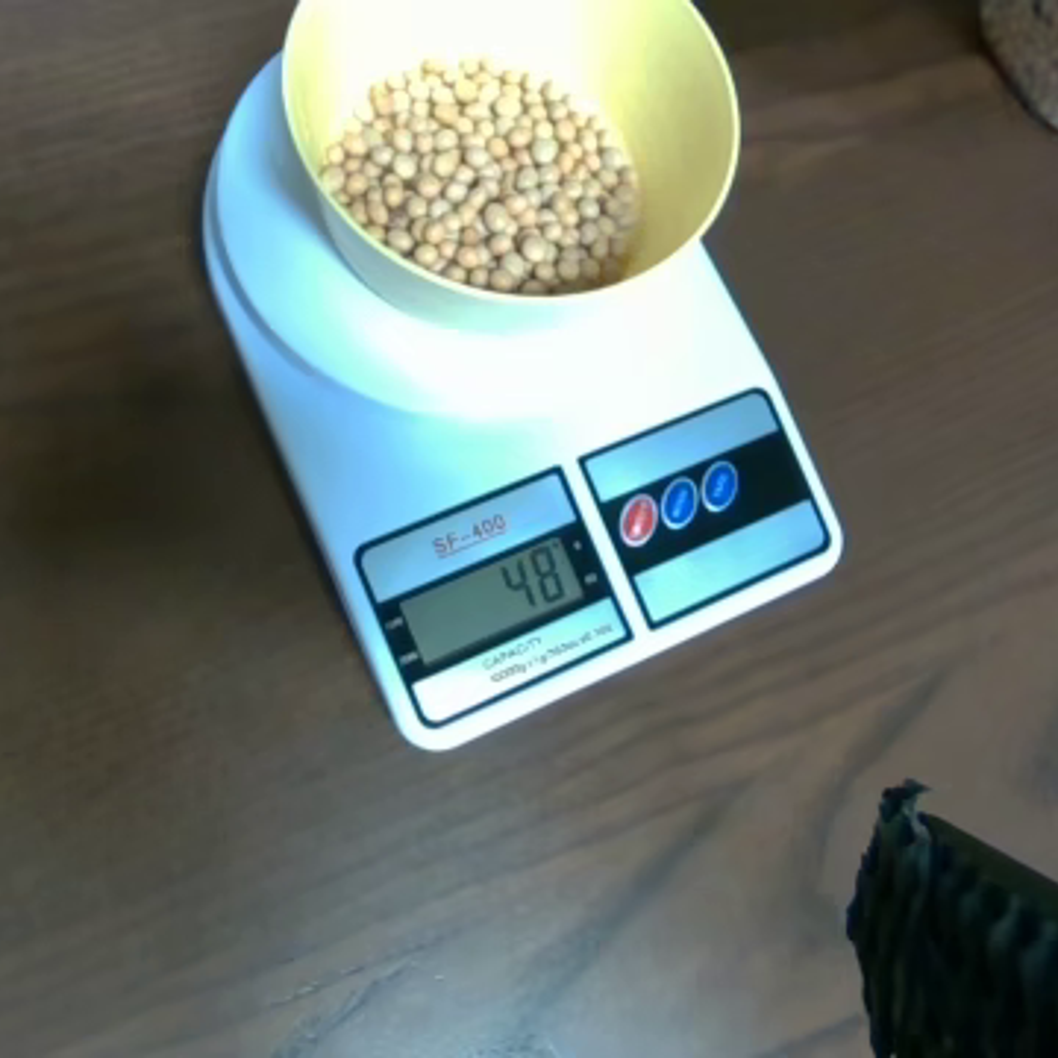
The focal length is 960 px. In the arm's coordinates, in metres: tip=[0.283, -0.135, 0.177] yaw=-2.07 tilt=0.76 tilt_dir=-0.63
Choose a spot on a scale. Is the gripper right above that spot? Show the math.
Scale: at (559, 483)
Where the gripper would land: (332, 838)
Offset right in the picture ≈ 0.062 m
Offset up in the picture ≈ 0.100 m
Picture right, in the arm's axes = (cos(yaw), sin(yaw)) = (cos(-2.07), sin(-2.07)) = (-0.479, -0.878)
Picture up, in the arm's axes = (-sin(yaw), cos(yaw)) = (0.878, -0.479)
Move = offset right · picture right + offset up · picture up = 0.062 · (-0.479, -0.878) + 0.100 · (0.878, -0.479) = (0.058, -0.102) m
Goal = tip + move = (0.283, -0.135) + (0.058, -0.102) = (0.341, -0.237) m
Distance to move = √(0.058² + (-0.102)²) = 0.117 m
Lined up (within 0.02 m)? 0.117 ≥ 0.02, so no
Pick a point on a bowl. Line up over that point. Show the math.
Bowl: at (630, 54)
Where the gripper would land: (332, 838)
Offset right in the picture ≈ 0.074 m
Offset up in the picture ≈ 0.216 m
Picture right, in the arm's axes = (cos(yaw), sin(yaw)) = (cos(-2.07), sin(-2.07)) = (-0.479, -0.878)
Picture up, in the arm's axes = (-sin(yaw), cos(yaw)) = (0.878, -0.479)
Move = offset right · picture right + offset up · picture up = 0.074 · (-0.479, -0.878) + 0.216 · (0.878, -0.479) = (0.154, -0.168) m
Goal = tip + move = (0.283, -0.135) + (0.154, -0.168) = (0.437, -0.303) m
Distance to move = √(0.154² + (-0.168)²) = 0.228 m
Already lined up (within 0.02 m)? 0.228 ≥ 0.02, so no
